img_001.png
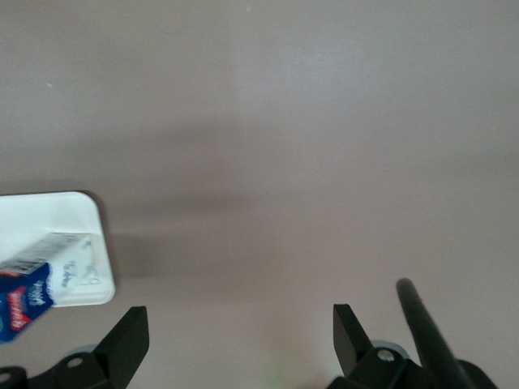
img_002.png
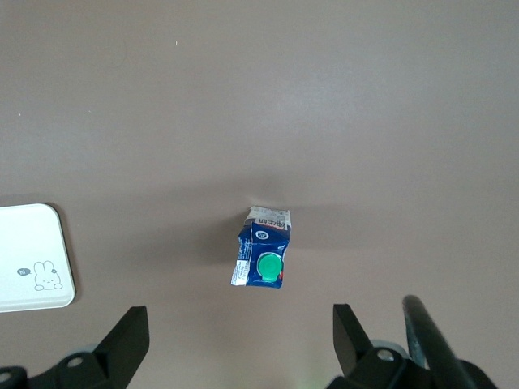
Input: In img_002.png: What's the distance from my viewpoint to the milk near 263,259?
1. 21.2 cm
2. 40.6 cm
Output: 2
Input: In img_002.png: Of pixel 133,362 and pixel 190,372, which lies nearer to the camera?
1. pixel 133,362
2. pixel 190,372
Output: 1
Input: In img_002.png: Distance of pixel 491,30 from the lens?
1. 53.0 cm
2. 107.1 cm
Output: 1
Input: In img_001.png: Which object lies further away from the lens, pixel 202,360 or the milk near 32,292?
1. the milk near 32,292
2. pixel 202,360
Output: 2
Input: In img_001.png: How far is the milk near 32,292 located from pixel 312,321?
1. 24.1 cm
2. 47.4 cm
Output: 2
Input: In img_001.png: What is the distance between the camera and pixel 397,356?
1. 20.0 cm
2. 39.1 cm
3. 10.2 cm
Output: 3
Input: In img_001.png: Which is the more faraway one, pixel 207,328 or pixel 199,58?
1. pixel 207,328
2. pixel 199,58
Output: 1
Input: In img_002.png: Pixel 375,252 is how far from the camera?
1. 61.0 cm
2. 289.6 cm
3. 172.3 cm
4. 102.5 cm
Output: 1
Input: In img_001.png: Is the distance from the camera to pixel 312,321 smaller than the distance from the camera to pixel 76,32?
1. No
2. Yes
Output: 1
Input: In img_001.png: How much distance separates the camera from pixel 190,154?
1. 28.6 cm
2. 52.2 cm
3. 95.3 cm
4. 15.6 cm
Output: 2
